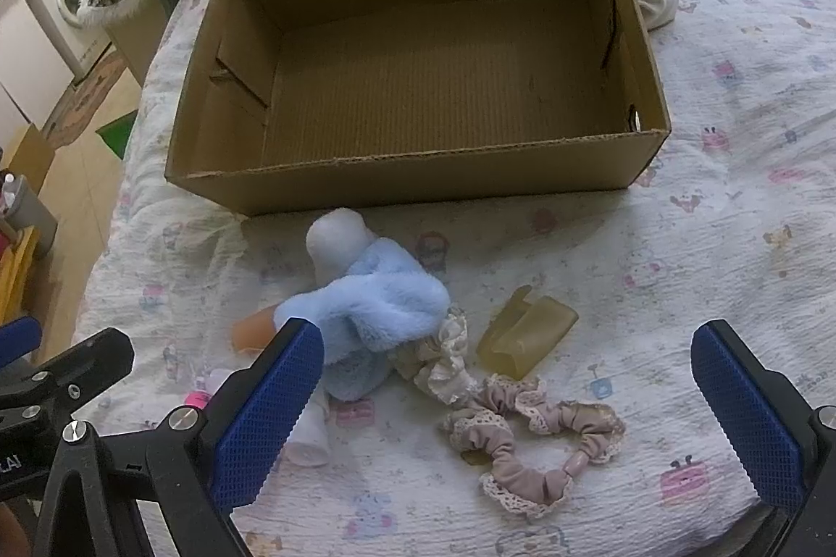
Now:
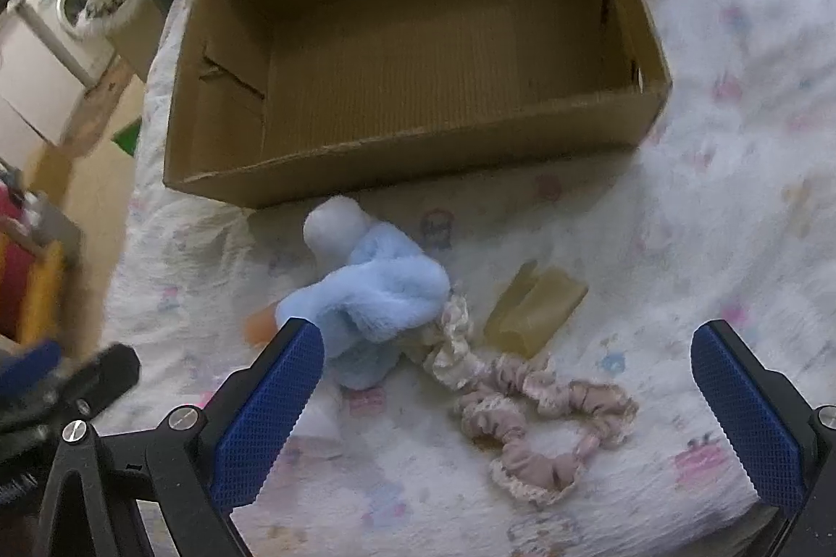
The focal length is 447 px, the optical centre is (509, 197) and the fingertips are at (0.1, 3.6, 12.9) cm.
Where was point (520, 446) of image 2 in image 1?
[511, 461]
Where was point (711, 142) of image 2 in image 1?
[698, 188]
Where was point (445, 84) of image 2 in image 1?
[450, 112]
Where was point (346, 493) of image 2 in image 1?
[330, 502]
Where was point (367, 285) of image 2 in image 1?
[372, 295]
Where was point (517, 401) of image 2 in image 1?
[507, 419]
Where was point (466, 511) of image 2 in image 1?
[455, 523]
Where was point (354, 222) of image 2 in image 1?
[358, 235]
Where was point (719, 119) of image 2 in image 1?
[706, 167]
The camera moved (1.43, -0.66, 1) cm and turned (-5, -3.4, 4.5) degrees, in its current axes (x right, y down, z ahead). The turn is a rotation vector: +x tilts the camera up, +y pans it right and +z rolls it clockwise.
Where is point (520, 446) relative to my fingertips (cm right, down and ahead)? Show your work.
Same point in image 1: (511, 461)
Lens distortion: too large to triangulate
Depth ≈ 16.0 cm
Right of the camera ≈ 0.4 cm
Down from the camera ≈ 10.0 cm
From the fingertips = (right, down, depth) - fingertips = (0.4, 10.0, 16.0) - (0.1, 3.6, 12.9) = (0.3, 6.4, 3.1) cm
Is that point where the fingertips would close? no
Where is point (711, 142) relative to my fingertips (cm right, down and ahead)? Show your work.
Same point in image 1: (698, 188)
Lens distortion: too large to triangulate
Depth ≈ 25.8 cm
Right of the camera ≈ 12.6 cm
Down from the camera ≈ -3.5 cm
From the fingertips = (right, down, depth) - fingertips = (12.6, -3.5, 25.8) - (0.1, 3.6, 12.9) = (12.5, -7.1, 12.9) cm
Is that point where the fingertips would close? no
